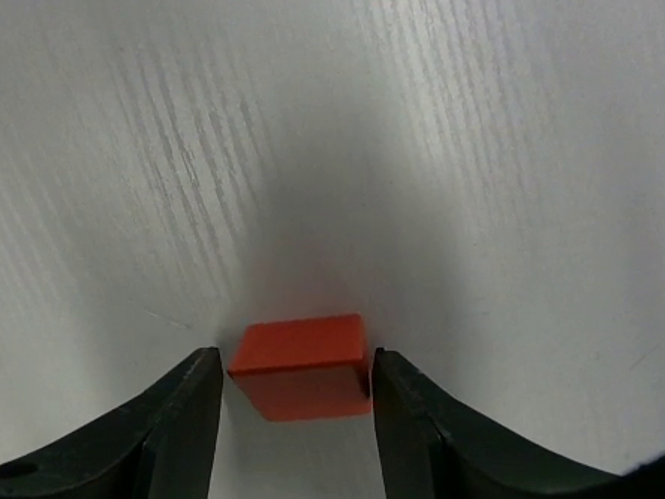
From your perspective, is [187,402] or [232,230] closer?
[187,402]

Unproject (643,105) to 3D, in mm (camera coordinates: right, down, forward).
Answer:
(69, -32, 136)

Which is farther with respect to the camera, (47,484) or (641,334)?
(641,334)

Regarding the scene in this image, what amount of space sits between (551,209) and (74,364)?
0.128 metres

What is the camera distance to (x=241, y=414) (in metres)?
0.156

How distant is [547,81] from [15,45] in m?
0.123

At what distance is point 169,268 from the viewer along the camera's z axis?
0.483ft

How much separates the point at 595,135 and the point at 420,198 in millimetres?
41

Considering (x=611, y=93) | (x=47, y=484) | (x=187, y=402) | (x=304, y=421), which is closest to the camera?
(x=47, y=484)

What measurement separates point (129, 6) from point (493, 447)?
11.9 centimetres

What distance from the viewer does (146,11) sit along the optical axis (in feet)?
0.439

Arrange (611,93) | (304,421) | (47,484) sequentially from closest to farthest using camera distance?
(47,484) → (611,93) → (304,421)

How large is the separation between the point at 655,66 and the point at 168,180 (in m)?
0.113

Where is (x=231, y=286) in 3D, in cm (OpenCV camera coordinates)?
(-2.6, 0.9, 14.8)

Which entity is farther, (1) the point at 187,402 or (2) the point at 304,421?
(2) the point at 304,421

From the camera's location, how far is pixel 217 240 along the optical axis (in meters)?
0.145

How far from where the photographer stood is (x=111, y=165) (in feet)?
0.465

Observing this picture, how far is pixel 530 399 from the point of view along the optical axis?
6.00 inches

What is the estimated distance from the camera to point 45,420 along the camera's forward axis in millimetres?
158

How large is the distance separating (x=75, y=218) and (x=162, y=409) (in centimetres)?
6.9

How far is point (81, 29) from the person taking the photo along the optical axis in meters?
0.135

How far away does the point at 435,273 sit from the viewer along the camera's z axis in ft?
0.478

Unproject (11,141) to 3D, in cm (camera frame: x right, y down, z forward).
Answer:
(-7.9, -2.7, 14.1)
